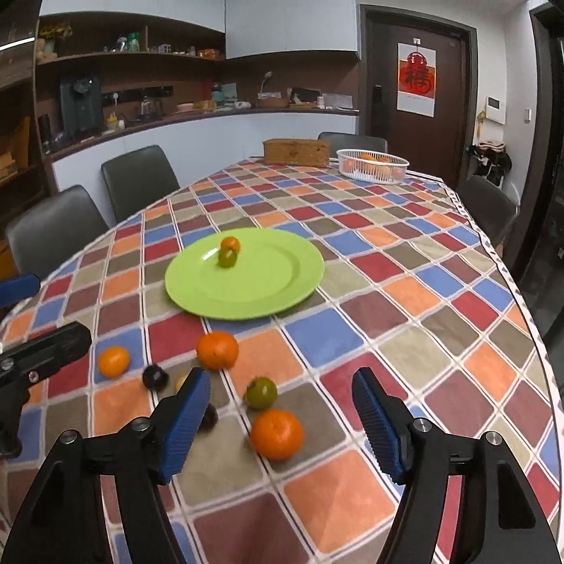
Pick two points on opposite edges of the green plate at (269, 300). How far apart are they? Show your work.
Actual size ≈ 21.8 cm
Edge pixels: (164, 284), (324, 263)
Apparent size = √((324 - 164)² + (284 - 263)²) = 161 px
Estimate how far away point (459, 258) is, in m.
0.41
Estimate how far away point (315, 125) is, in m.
1.66
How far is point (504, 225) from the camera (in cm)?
44.3
